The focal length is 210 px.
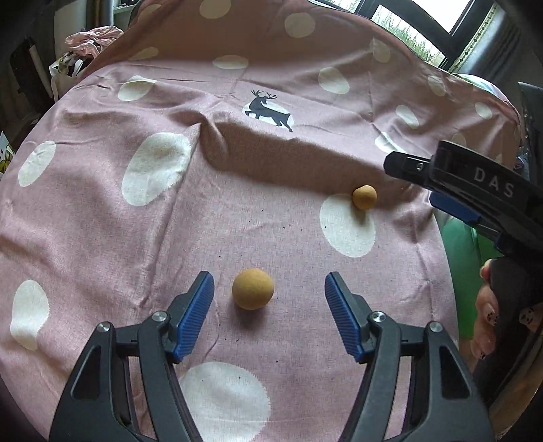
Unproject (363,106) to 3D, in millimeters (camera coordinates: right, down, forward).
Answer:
(171, -216, 317)

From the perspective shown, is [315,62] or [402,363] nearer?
[402,363]

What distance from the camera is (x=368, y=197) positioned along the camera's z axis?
19.3 centimetres

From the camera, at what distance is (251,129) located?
0.174 metres

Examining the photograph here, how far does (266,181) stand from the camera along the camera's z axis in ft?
0.615

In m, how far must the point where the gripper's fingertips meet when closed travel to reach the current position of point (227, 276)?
0.033

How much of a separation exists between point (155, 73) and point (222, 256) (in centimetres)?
31.7

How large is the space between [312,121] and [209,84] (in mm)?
160

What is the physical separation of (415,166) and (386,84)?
39.4 cm

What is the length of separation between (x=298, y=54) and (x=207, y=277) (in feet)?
1.406

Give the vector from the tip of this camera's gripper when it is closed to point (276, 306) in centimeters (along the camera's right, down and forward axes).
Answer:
(0.3, 2.5, 0.9)

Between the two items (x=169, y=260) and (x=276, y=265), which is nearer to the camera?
(x=169, y=260)

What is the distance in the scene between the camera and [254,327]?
0.129 m

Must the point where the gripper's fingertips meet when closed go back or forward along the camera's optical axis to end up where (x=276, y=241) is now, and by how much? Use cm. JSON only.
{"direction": "forward", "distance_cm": 3.5}

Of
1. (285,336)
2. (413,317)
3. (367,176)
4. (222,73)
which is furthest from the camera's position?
(222,73)

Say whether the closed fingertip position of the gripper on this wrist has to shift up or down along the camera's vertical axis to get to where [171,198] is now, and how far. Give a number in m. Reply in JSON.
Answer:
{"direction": "up", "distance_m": 0.051}

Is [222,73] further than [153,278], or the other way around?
[222,73]

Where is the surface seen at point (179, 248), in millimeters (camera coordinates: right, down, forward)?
(-63, 18, 130)

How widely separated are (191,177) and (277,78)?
0.263 meters

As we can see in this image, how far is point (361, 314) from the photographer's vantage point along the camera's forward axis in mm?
79

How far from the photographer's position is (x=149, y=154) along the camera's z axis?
143 mm

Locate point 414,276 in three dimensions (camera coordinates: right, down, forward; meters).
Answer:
(0.147, 0.056, 0.174)

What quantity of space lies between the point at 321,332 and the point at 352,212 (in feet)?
0.402

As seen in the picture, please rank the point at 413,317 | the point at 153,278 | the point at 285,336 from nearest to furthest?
the point at 153,278
the point at 285,336
the point at 413,317

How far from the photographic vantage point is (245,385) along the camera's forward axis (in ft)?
0.348

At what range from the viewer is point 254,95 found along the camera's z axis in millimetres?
257

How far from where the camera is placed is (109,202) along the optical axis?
12.0 centimetres
